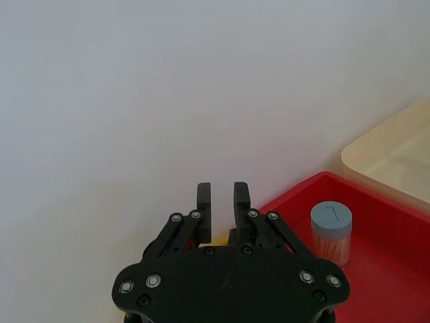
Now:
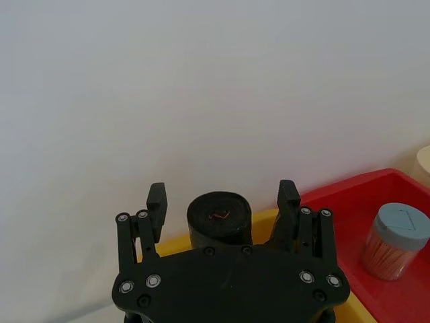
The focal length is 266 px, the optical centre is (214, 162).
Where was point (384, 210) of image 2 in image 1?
[314, 210]
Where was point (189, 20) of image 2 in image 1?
[111, 112]
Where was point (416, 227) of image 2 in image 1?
[340, 218]
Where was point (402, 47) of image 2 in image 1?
[292, 80]
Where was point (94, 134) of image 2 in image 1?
[58, 213]
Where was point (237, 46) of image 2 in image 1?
[155, 119]
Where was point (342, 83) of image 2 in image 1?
[253, 119]
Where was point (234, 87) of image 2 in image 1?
[162, 148]
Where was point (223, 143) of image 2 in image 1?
[168, 191]
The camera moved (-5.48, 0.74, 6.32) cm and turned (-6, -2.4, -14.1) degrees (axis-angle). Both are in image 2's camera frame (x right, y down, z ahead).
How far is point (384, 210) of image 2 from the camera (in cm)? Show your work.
Same point in image 1: (314, 210)
Lens distortion: small
Corrected for the turn = (314, 210) rotated by (6, 2.4, 14.1) degrees = (314, 207)
Shift in x = 314 - 384 = -70 px
Pixels from centre = 314 - 214 = 100 px
Depth = (focal length * move right - pixels from centre * move ahead) / shift = (266 * (-5.48) - 100 * 6.32) / (-70) = (-1457.68 - 632) / (-70) = -2089.68 / (-70) = 29.9 cm
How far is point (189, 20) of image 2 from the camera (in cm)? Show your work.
Same point in image 1: (111, 112)
Lens distortion: small
Corrected for the turn = (111, 112) rotated by (6, 2.4, 14.1) degrees = (139, 61)
Shift in x = 139 - 189 = -50 px
Pixels from centre = 139 - 214 = -75 px
Depth = (focal length * move right - pixels from centre * move ahead) / shift = (266 * (-5.48) - (-75) * 6.32) / (-50) = (-1457.68 - (-474)) / (-50) = -983.68 / (-50) = 19.7 cm
